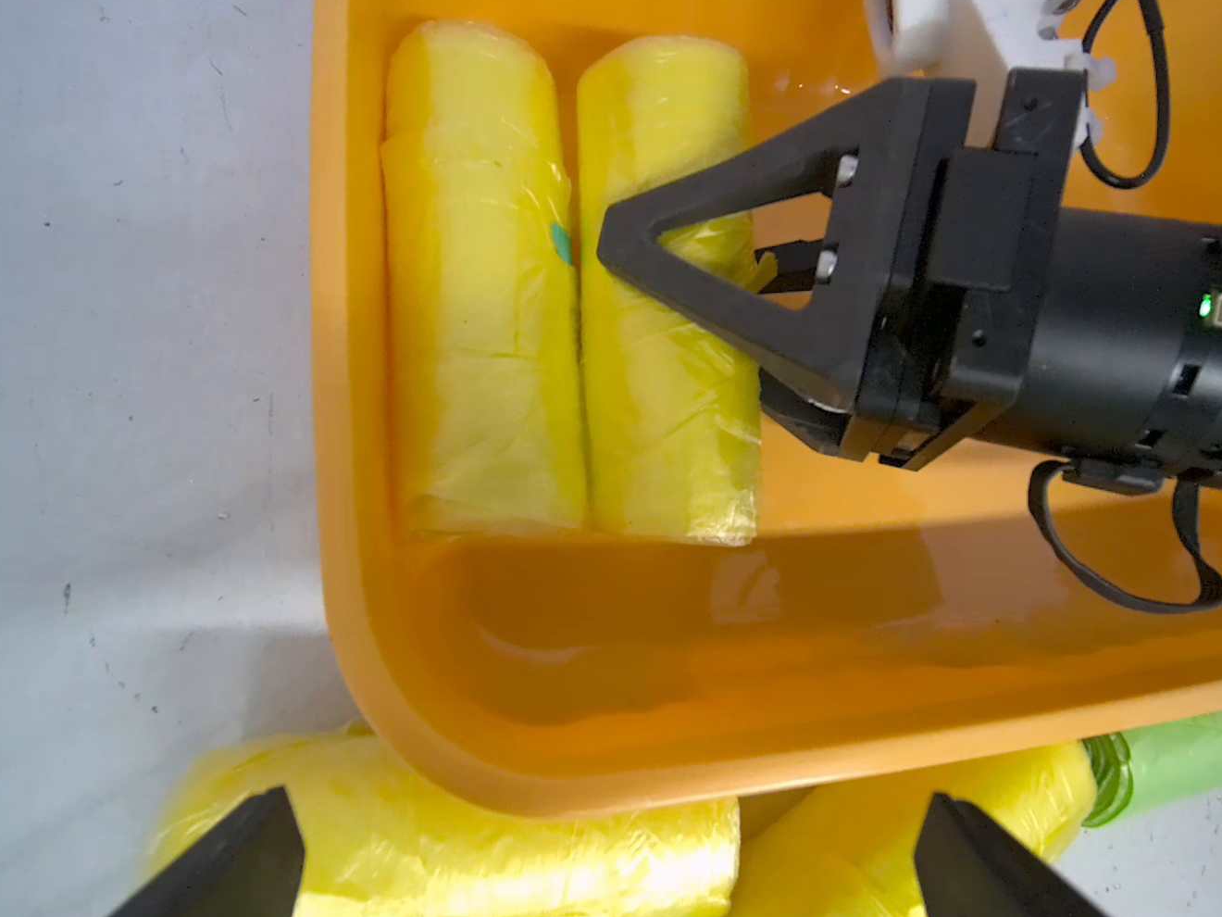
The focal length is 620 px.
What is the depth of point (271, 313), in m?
0.200
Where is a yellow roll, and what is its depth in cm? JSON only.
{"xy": [482, 284], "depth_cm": 16.2}
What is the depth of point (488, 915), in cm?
14.6
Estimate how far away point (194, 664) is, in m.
0.179
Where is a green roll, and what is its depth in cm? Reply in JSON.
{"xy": [1161, 762], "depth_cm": 19.2}
